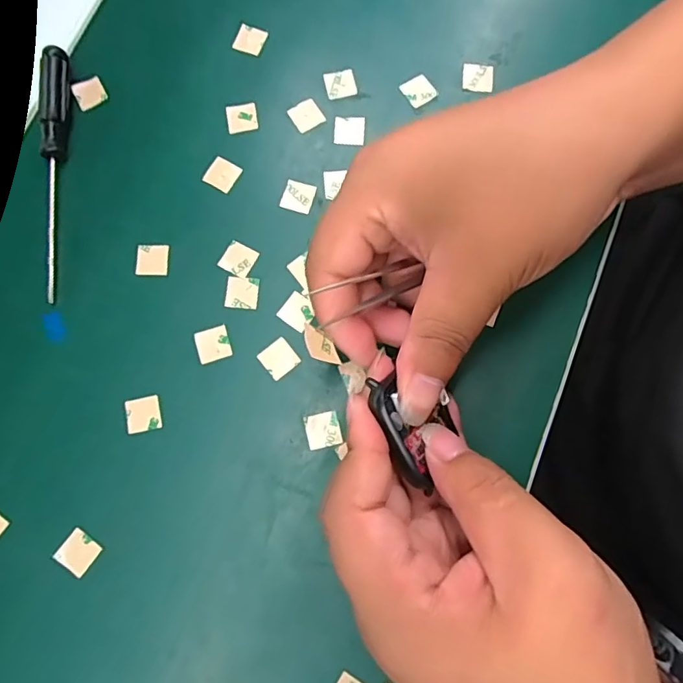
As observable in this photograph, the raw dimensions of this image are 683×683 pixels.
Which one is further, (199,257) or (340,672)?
(199,257)

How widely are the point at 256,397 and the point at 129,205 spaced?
11.8 centimetres

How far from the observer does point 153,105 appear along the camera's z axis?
272 mm

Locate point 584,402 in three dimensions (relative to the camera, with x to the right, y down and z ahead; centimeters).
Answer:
(15.3, 3.8, 32.7)

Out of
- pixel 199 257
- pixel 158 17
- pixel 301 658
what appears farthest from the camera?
pixel 158 17

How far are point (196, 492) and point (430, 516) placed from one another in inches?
4.13

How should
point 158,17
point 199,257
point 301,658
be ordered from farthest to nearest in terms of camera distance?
point 158,17, point 199,257, point 301,658

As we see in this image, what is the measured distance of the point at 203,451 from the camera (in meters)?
0.236

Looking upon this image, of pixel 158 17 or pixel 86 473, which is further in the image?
pixel 158 17

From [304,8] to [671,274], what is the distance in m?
0.249

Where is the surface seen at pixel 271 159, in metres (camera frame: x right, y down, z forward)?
(-0.036, -0.093, 0.263)

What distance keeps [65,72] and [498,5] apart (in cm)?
23.2

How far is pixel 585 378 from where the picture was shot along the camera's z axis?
1.091ft

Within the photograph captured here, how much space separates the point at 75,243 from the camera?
256 millimetres

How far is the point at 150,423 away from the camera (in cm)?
23.8

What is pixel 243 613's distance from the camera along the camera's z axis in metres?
0.219

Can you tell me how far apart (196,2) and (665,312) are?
0.997ft

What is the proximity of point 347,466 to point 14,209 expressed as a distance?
0.697 feet

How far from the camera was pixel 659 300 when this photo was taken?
0.947 feet

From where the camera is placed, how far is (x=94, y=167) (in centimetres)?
26.4

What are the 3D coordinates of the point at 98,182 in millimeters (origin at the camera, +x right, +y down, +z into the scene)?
(-123, -81, 262)

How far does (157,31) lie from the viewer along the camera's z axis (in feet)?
0.916

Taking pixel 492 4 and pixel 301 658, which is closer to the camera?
pixel 301 658
